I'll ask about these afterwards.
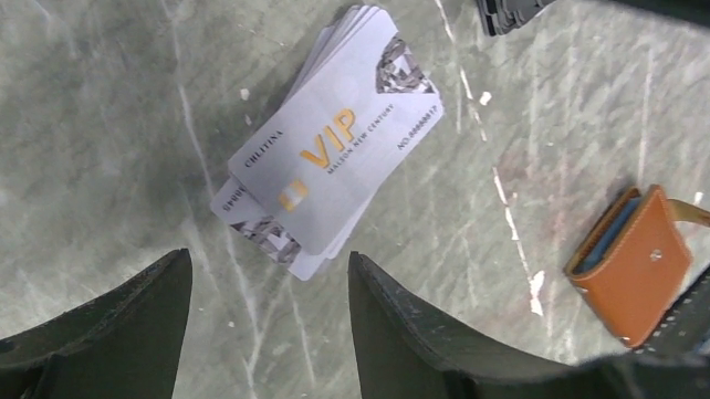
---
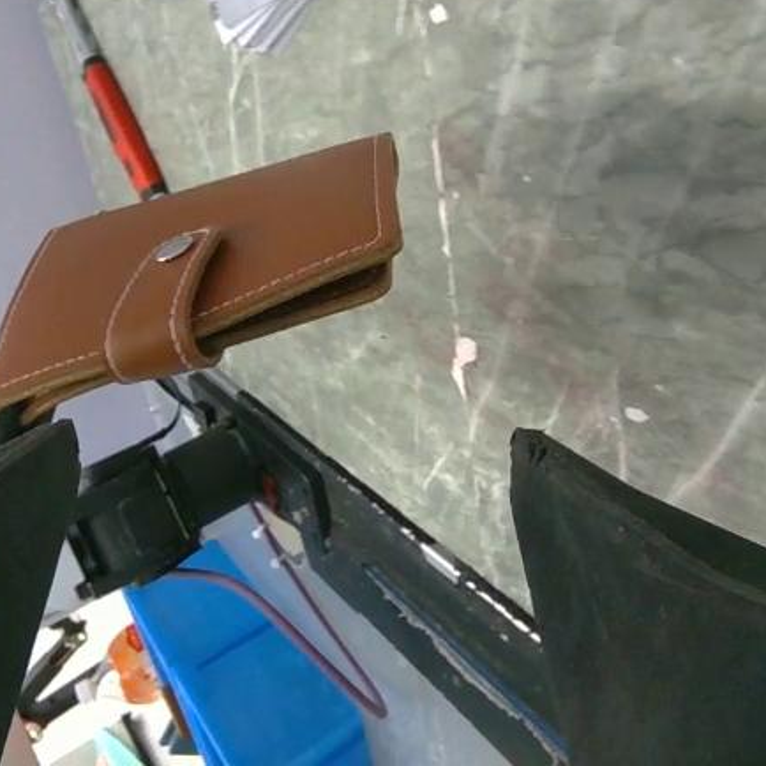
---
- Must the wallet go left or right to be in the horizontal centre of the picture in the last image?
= right
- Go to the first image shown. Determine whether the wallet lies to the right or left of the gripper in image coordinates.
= right
